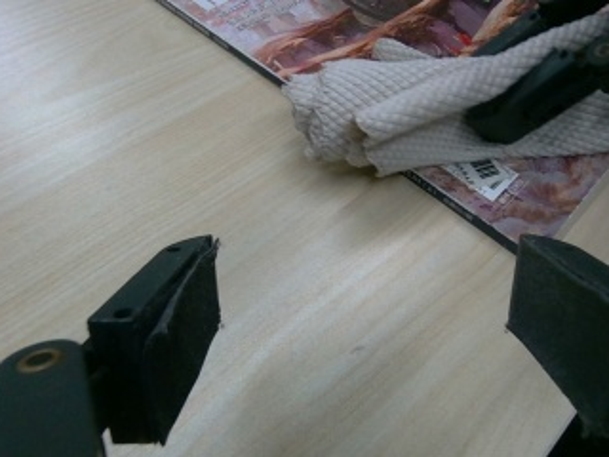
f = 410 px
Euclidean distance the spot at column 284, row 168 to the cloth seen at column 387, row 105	54 mm
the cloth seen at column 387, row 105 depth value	138 mm
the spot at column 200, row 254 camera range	91 mm
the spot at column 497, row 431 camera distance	117 mm
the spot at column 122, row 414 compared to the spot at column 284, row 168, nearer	the spot at column 122, row 414
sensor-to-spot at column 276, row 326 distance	138 mm
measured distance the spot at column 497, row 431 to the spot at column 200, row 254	99 mm
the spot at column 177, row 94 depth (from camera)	204 mm
